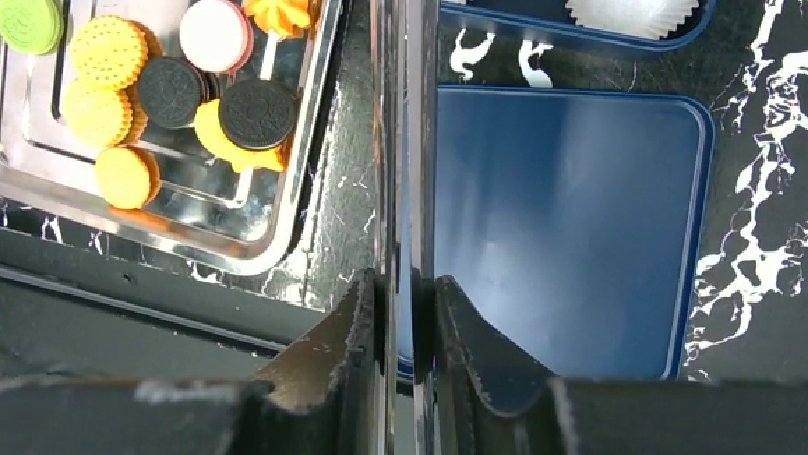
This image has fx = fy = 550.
Should a rope on the black cookie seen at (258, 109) be pulled rightwards to centre it in the frame?

yes

To push the blue lid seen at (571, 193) aside, should the gripper travel along the left or right part of the frame?

right

Would the blue lid have a bigger row number than the black cookie in an image array where row 0 is the top?

yes

For a narrow frame that holds only half the photo, left or right, which half should go in so the black cookie is excluded?

right

If this photo were flipped upside down, would the blue lid appear below the black cookie?

no

Would the part of the shiny steel tray seen at (228, 221) survive a crop that discards the right half of the image?

yes

